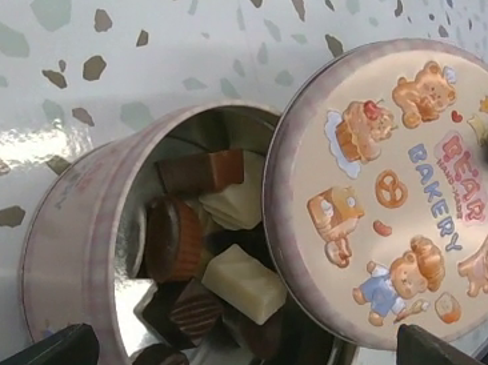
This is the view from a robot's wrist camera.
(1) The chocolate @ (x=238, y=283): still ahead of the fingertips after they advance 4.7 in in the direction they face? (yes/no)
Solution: No
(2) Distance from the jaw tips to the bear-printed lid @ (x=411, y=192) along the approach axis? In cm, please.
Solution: 7.9 cm
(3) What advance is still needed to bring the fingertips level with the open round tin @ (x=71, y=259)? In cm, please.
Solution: 2.7 cm
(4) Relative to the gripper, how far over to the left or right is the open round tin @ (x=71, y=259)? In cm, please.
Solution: 5.6 cm to the left
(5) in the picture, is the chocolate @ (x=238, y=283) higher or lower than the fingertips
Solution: Higher
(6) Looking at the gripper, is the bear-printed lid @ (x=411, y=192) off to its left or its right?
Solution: Right
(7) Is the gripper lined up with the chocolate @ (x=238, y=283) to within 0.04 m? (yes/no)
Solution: No
